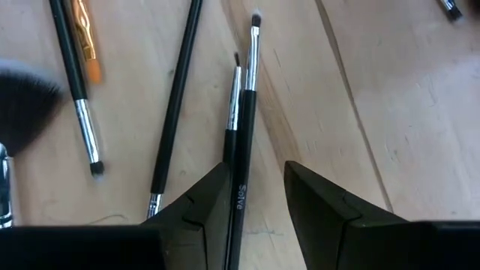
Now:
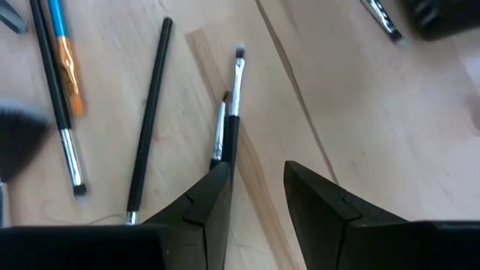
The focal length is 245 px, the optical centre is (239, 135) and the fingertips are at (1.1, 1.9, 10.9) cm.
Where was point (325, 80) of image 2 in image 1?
[372, 58]
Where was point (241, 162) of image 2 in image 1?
[277, 143]
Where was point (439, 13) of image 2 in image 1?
out of view
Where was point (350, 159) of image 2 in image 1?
[393, 147]
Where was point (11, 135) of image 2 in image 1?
[17, 103]
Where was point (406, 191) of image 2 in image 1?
[449, 183]
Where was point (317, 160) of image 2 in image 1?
[358, 147]
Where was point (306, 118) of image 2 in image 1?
[349, 99]
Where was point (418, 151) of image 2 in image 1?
[464, 141]
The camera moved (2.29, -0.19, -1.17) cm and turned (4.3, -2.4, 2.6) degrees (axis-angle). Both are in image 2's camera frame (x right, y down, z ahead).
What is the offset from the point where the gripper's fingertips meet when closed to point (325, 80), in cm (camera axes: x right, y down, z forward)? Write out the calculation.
In image 1: (372, 58)
Lens distortion: small
Corrected for the turn = (372, 58) rotated by (-4.3, 2.4, -2.6) degrees = (379, 70)
Parallax in x = 379 - 325 = 54 px
Pixels from centre = 379 - 239 = 140 px
Depth = (focal length * move right - pixels from centre * move ahead) / parallax = (245 * 2.29 - 140 * (-1.17)) / 54 = (561.05 - (-163.8)) / 54 = 724.85 / 54 = 13.4 cm
Right of the camera = (x - centre x) * depth / focal length = (325 - 239) * 13.4 / 245 = 4.7 cm
Down from the camera = (y - centre y) * depth / focal length = (80 - 135) * 13.4 / 245 = -3.0 cm
Offset = (right, down, depth) - fingertips = (4.7, -3.0, 13.4) - (1.1, 1.9, 10.9) = (3.6, -4.9, 2.5) cm
Would closing now pinch that exact spot? no
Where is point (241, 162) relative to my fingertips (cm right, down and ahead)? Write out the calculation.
In image 1: (277, 143)
Lens distortion: small
Corrected for the turn = (277, 143) rotated by (-4.3, 2.4, -2.6) degrees = (289, 160)
Parallax in x = 289 - 241 = 48 px
Pixels from centre = 289 - 239 = 50 px
Depth = (focal length * move right - pixels from centre * move ahead) / parallax = (245 * 2.29 - 50 * (-1.17)) / 48 = (561.05 - (-58.5)) / 48 = 619.55 / 48 = 12.9 cm
Right of the camera = (x - centre x) * depth / focal length = (241 - 239) * 12.9 / 245 = 0.1 cm
Down from the camera = (y - centre y) * depth / focal length = (162 - 135) * 12.9 / 245 = 1.4 cm
Offset = (right, down, depth) - fingertips = (0.1, 1.4, 12.9) - (1.1, 1.9, 10.9) = (-1.0, -0.5, 2.0) cm
Would closing now pinch that exact spot? no
